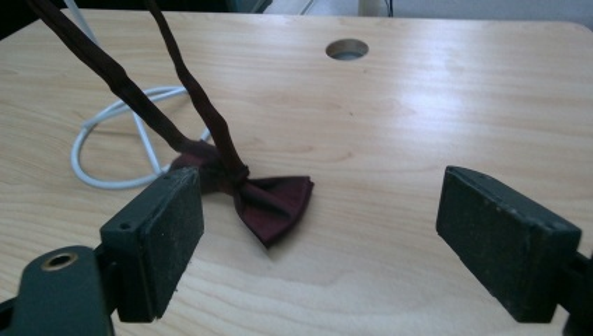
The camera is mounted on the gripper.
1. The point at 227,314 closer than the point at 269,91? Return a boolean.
True
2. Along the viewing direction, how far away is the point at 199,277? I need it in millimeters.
193
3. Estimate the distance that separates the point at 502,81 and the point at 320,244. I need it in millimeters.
238
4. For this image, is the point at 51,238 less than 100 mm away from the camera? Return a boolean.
False
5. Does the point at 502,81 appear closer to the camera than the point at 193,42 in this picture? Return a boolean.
True
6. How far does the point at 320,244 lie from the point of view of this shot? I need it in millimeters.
199
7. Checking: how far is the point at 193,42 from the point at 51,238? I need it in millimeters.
287
